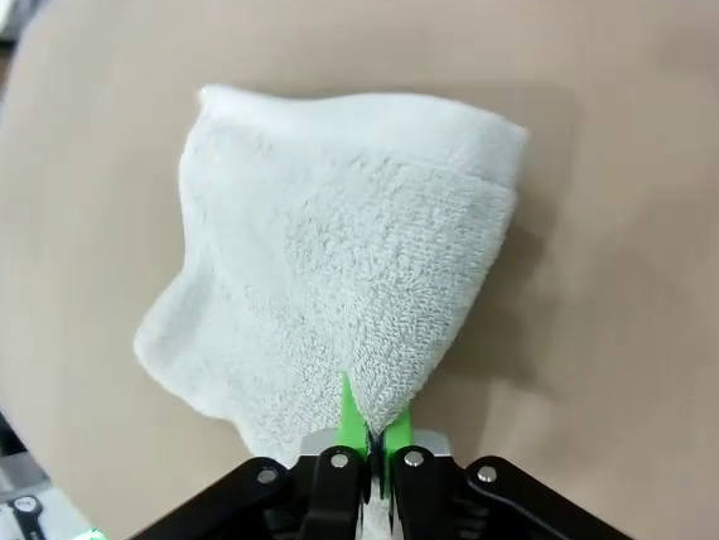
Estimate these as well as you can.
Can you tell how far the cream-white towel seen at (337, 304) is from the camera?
Approx. 15 centimeters.
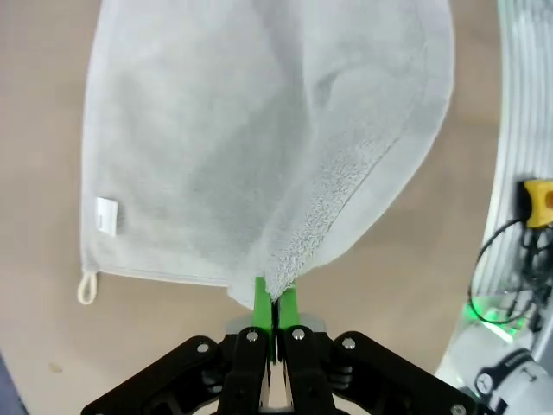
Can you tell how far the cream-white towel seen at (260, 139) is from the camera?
Approx. 26 centimeters.
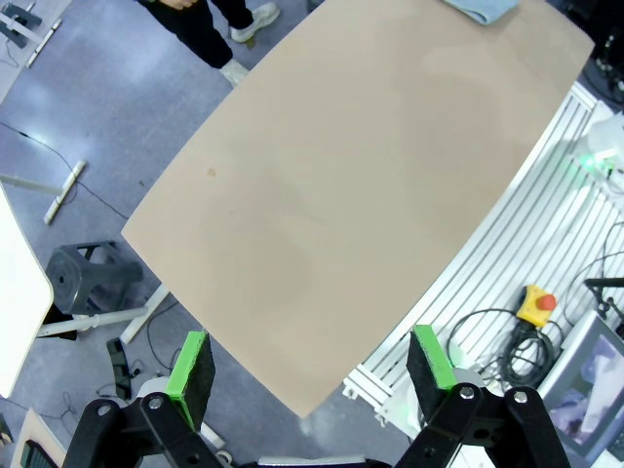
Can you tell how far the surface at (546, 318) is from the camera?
Approx. 66 centimeters.
